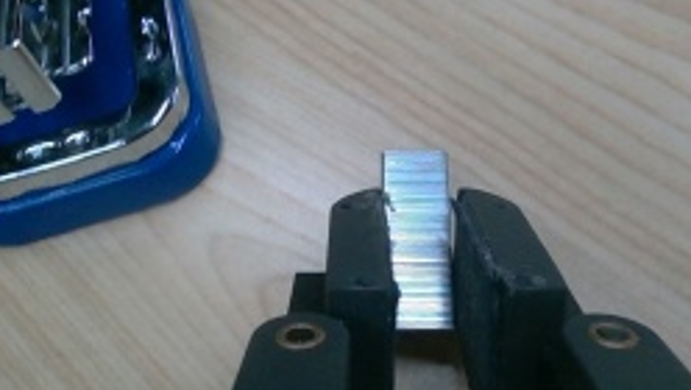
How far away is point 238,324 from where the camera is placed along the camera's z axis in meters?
0.116

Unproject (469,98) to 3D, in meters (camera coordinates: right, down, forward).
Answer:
(0.028, -0.022, 0.137)

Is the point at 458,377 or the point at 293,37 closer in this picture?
the point at 458,377

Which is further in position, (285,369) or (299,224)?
(299,224)

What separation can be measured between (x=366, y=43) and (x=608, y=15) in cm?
6.0

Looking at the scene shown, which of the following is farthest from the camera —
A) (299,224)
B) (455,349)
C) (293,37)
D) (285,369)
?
(293,37)

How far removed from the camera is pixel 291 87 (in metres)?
0.146

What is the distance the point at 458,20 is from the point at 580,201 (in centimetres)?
5.8

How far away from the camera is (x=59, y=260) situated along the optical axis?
12.8 centimetres

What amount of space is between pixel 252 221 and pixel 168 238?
0.018 meters

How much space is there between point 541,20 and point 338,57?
5.1 cm

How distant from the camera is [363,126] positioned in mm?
137

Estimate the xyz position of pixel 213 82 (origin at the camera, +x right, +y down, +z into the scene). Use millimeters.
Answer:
(-32, -27, 150)

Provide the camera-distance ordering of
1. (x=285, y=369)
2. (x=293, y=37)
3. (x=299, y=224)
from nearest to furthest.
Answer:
(x=285, y=369) < (x=299, y=224) < (x=293, y=37)

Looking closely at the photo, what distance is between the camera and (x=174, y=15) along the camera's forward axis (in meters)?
0.144

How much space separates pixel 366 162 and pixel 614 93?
0.058 metres

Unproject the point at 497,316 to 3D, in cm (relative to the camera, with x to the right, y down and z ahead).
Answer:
(1.9, 1.5, 7.3)

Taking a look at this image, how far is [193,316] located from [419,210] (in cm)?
5.1

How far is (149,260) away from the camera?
12.6cm

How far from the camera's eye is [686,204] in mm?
117

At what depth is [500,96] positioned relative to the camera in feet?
0.450

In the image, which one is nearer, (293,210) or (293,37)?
(293,210)

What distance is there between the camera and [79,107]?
12.9cm
